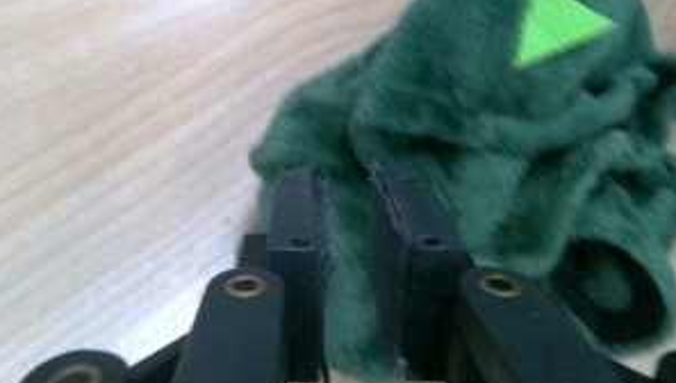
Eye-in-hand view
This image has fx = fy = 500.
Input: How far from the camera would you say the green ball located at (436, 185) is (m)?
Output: I'd need a view that shows the green ball, and this one doesn't.
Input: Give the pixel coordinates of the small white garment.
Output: The camera can't see the small white garment from here.
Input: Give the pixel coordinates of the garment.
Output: (497, 135)
